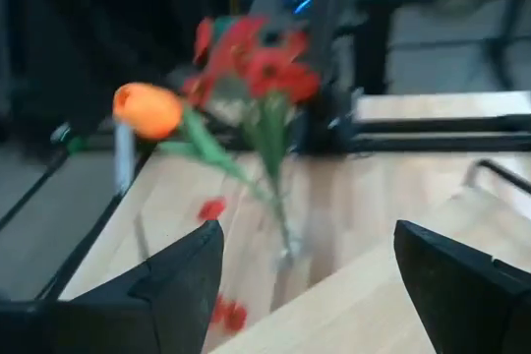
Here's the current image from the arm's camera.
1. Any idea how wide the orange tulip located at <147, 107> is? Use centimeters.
approx. 4.7 cm
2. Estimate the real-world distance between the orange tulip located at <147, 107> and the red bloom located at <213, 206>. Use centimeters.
approx. 34.4 cm
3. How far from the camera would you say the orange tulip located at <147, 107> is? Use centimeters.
approx. 21.4 cm
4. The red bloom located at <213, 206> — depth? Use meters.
approx. 0.543 m
